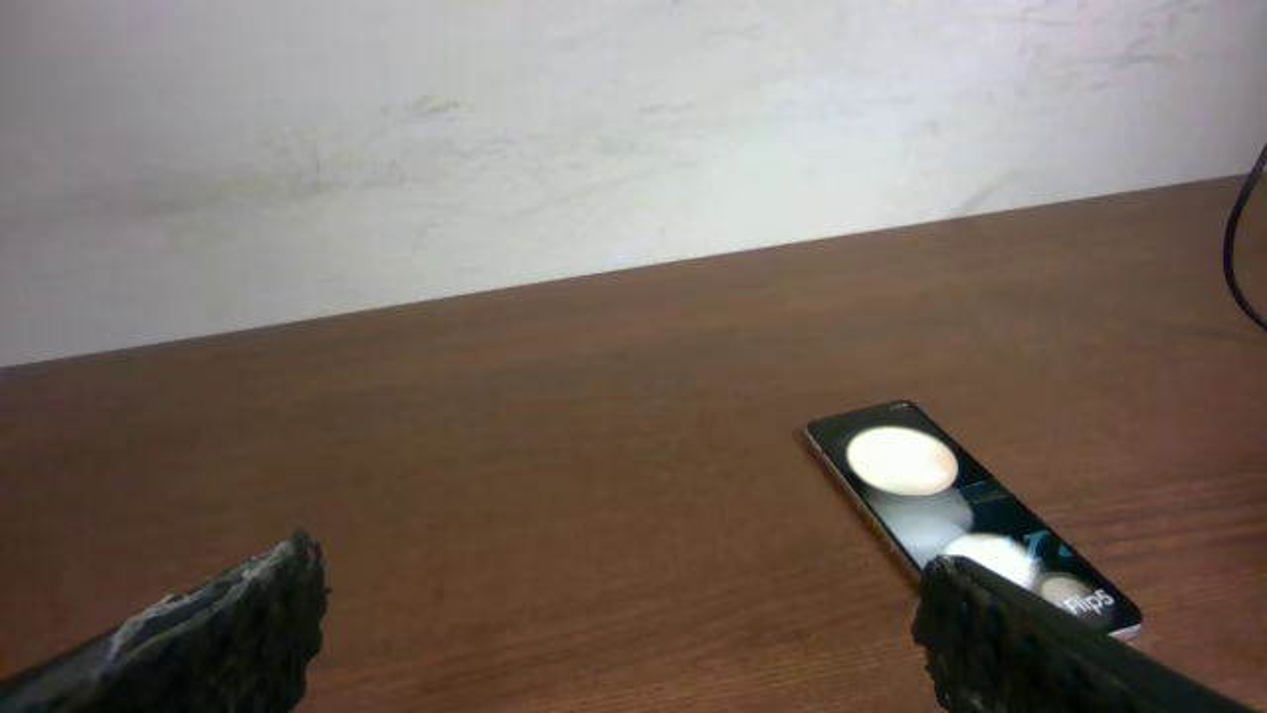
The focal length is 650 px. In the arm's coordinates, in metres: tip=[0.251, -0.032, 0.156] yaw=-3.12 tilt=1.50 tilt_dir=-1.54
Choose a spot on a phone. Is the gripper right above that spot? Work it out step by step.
Phone: at (943, 508)
Going straight down, the gripper lands: below the picture
Offset right in the picture ≈ 0.134 m
Offset up in the picture ≈ 0.171 m
Picture right, in the arm's axes = (cos(yaw), sin(yaw)) = (cos(-3.12), sin(-3.12)) = (-1.000, -0.022)
Picture up, in the arm's axes = (-sin(yaw), cos(yaw)) = (0.022, -1.000)
Move = offset right · picture right + offset up · picture up = 0.134 · (-1.000, -0.022) + 0.171 · (0.022, -1.000) = (-0.130, -0.174) m
New position = tip + move = (0.251, -0.032) + (-0.130, -0.174) = (0.121, -0.206) m
Distance to move = √((-0.130)² + (-0.174)²) = 0.217 m
Lined up (within 0.02 m)? 0.217 ≥ 0.02, so no
